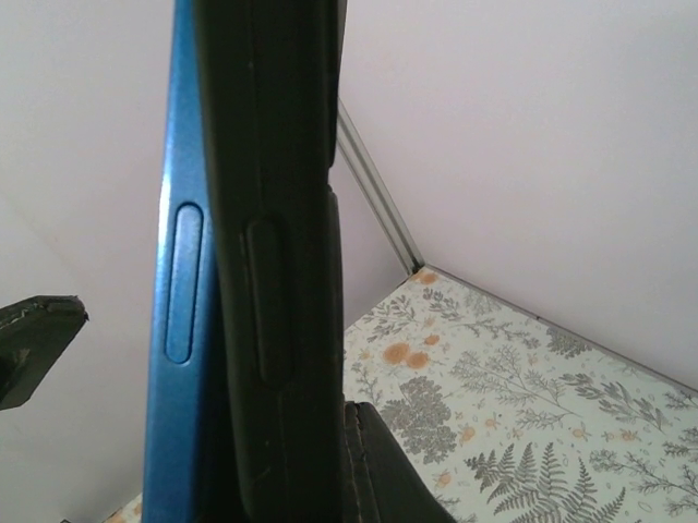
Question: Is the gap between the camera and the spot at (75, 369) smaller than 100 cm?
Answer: yes

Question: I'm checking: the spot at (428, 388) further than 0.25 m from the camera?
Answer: yes

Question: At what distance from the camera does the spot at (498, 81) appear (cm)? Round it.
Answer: 41

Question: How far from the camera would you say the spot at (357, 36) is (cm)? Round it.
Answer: 55

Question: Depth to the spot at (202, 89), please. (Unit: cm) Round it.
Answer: 4

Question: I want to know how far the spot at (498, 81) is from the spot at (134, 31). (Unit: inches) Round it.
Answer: 18

